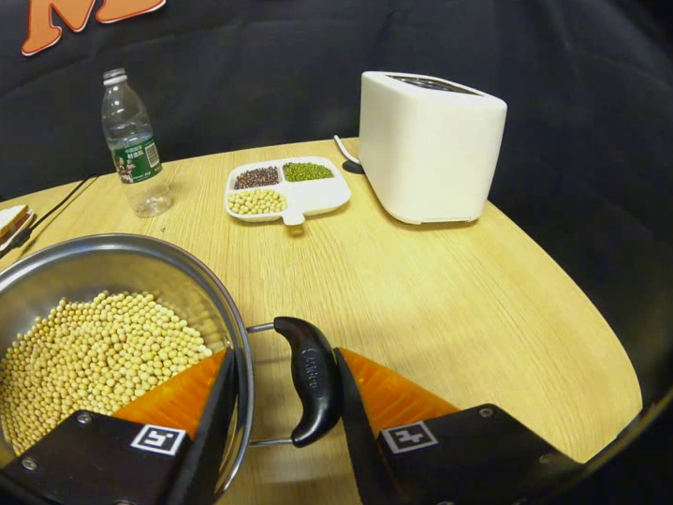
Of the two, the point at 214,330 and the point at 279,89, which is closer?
the point at 214,330

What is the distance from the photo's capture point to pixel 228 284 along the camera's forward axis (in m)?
0.257

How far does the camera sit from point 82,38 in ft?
0.880

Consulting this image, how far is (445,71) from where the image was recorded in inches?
21.15

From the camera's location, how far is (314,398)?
0.108m

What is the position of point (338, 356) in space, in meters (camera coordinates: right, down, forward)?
(0.003, 0.056, 0.135)

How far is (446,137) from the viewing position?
239 millimetres

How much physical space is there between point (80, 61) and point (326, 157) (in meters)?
0.559

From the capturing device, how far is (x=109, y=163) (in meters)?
0.493

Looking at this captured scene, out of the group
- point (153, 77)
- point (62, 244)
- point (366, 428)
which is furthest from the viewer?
point (153, 77)

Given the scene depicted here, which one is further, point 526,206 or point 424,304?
point 526,206

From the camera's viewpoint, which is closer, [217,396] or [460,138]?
[217,396]

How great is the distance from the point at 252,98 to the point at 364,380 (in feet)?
1.900

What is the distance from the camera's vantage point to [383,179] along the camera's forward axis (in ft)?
1.032

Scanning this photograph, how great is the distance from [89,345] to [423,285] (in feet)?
0.948

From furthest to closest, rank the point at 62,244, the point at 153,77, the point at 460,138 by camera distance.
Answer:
1. the point at 153,77
2. the point at 460,138
3. the point at 62,244

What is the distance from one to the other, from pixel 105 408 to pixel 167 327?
0.090 meters

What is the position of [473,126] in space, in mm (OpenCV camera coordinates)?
(130, -123, 231)

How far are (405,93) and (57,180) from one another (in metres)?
0.761

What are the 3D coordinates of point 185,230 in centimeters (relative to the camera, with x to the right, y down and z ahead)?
(-17.5, -2.8, 31.9)

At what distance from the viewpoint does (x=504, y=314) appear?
232 mm

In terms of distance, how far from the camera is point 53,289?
0.567 ft

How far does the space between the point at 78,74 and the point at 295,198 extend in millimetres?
557
